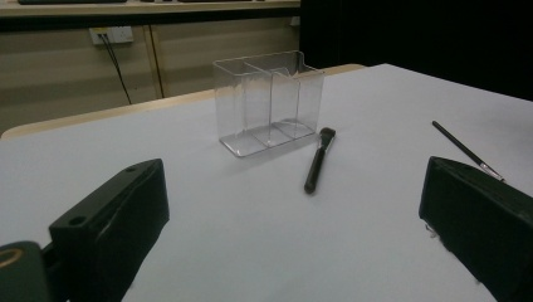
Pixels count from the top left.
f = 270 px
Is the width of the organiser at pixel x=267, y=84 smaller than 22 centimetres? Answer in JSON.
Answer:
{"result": true}
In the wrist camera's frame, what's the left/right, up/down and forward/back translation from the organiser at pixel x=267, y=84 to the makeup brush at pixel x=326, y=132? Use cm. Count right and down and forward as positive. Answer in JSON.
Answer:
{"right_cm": 8.0, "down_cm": 4.7, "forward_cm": 7.3}
